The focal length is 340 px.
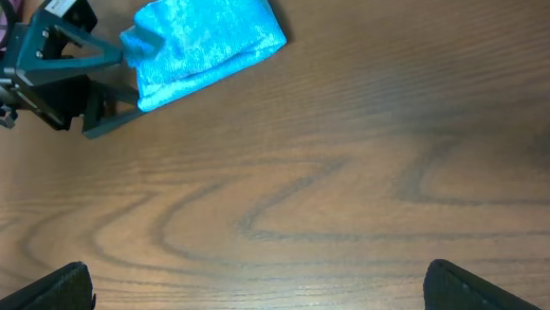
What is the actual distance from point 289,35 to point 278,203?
0.161 metres

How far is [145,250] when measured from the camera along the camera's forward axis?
0.334 m

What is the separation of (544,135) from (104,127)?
0.393m

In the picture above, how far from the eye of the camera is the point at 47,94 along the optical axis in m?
0.300

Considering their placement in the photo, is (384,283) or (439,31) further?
(439,31)

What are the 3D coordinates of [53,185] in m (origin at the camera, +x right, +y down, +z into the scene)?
(-0.274, 0.038, 0.404)

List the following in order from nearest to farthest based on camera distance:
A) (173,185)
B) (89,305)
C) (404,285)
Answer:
(89,305) → (404,285) → (173,185)

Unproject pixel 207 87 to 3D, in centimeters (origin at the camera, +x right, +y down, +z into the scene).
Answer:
(-7.0, -7.0, 35.4)

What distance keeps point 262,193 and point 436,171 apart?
0.139 m

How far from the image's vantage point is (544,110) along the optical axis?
24.7cm

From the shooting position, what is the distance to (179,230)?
32.6cm

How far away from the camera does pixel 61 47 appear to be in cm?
29.7

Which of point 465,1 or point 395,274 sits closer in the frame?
point 395,274

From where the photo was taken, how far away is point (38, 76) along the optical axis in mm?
268

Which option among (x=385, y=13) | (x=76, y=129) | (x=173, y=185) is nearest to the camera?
(x=385, y=13)

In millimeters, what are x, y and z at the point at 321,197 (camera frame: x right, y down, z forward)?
(37, 35, 286)

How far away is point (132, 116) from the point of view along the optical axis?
0.375 metres

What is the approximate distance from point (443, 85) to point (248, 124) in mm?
166

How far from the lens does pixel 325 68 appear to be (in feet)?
1.024

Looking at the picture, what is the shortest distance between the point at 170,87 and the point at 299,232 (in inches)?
7.65

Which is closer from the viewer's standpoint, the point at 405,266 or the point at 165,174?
the point at 405,266

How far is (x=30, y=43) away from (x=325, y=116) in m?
0.252

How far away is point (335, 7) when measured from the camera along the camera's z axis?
1.059 ft
